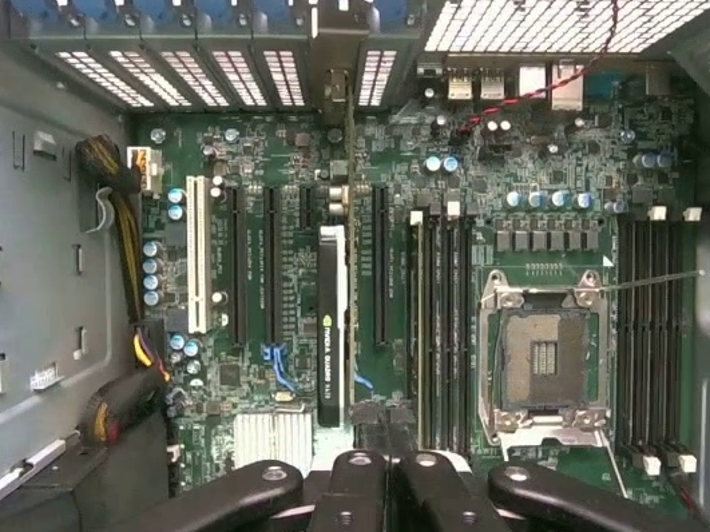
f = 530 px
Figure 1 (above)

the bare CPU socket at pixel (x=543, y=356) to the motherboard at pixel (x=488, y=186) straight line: 4 inches
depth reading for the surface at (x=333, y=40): 8 inches
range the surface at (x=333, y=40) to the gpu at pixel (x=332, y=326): 5 inches
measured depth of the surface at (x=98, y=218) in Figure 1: 10 inches
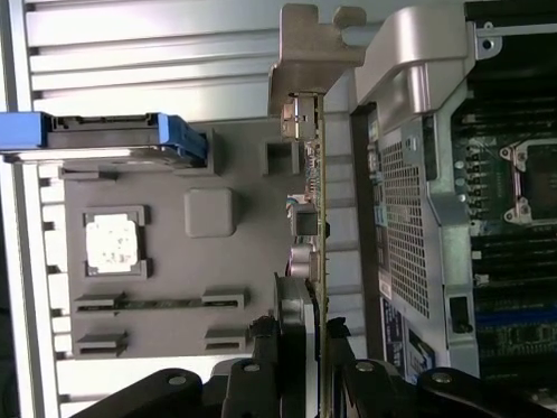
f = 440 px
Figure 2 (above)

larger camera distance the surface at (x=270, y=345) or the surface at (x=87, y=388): The surface at (x=87, y=388)
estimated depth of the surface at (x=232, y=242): 16 inches
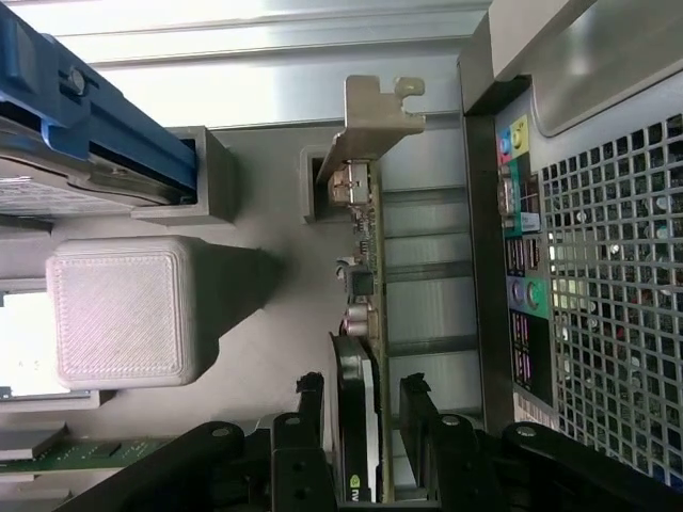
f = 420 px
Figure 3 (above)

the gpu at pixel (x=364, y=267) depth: 6 inches
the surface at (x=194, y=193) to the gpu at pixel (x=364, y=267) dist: 3 inches
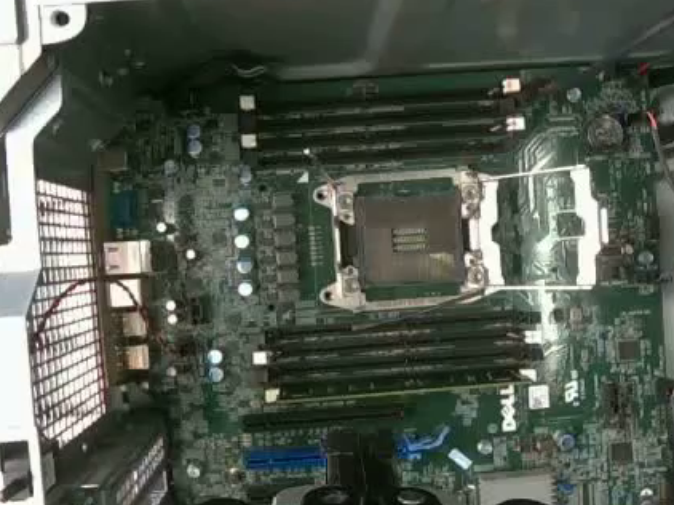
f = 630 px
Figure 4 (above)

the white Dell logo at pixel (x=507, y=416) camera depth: 14 inches
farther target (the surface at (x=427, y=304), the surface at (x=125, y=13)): The surface at (x=427, y=304)
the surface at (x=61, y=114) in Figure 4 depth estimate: 9 inches
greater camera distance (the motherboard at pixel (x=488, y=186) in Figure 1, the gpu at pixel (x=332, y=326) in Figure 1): The motherboard
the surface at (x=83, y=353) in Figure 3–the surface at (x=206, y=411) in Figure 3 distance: 6 inches
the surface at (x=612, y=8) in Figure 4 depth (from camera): 11 inches
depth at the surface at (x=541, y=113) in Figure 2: 15 inches
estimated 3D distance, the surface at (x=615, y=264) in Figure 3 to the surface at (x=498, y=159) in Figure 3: 4 inches
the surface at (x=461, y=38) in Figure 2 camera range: 9 inches
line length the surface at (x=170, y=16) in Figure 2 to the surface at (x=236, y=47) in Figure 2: 3 inches
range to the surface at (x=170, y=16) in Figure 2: 16 inches
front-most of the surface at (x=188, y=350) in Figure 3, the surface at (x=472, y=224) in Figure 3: The surface at (x=188, y=350) in Figure 3
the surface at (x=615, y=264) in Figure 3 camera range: 5 inches
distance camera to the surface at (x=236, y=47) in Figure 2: 16 inches
